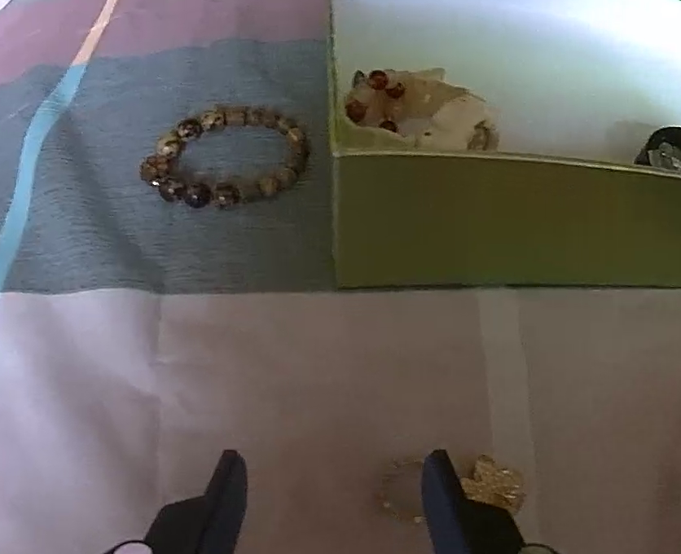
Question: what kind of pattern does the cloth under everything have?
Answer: it has big blocks and stripes of different colours.

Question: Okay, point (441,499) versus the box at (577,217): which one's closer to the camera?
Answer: Should be point (441,499).

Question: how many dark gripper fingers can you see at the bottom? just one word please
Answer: two

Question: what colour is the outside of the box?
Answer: the outside of the box is green.

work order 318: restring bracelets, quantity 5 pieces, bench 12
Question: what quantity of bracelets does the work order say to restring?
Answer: the work order says to restring 5 pieces.

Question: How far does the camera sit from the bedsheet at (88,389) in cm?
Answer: Roughly 16.3 cm from the viewpoint.

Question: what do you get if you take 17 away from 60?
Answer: 60 minus 17 is 43.

